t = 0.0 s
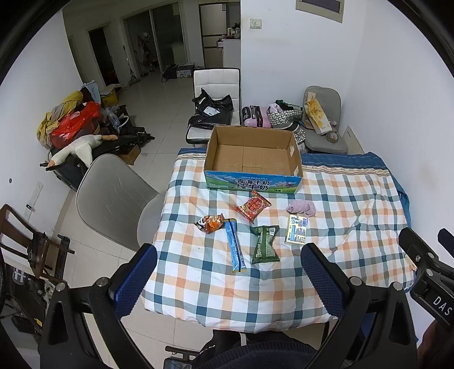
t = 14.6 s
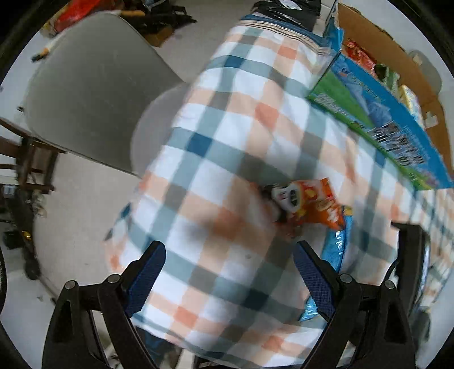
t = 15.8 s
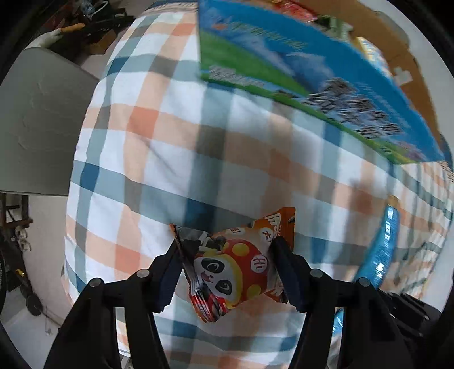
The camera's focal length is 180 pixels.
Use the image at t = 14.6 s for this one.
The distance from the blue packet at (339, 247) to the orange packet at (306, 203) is seven centimetres.
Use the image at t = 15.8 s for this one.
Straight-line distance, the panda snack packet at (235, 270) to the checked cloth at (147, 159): twelve centimetres.
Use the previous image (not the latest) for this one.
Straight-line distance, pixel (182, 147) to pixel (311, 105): eighteen centimetres.
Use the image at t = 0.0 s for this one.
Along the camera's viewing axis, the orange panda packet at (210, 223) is fifty-four centimetres out.
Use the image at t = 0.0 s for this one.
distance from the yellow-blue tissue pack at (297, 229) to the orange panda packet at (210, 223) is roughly twenty-eight centimetres
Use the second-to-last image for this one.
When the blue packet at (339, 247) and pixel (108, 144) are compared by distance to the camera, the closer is the blue packet at (339, 247).
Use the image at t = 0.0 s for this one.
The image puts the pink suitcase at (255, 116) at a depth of one hundred thirty-two centimetres.
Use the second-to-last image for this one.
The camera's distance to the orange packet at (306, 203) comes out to seventeen centimetres.
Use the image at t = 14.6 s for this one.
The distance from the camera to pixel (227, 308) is eighteen centimetres.
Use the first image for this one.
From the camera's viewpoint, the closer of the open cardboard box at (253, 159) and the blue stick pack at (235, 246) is the blue stick pack.
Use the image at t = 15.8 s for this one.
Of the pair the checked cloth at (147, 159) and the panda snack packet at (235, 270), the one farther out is the checked cloth.
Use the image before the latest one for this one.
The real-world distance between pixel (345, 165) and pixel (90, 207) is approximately one hundred thirty-seven centimetres.
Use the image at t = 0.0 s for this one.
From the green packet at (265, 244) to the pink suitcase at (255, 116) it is one hundred fourteen centimetres.
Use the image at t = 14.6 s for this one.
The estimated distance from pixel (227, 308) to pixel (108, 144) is fifty-three centimetres.
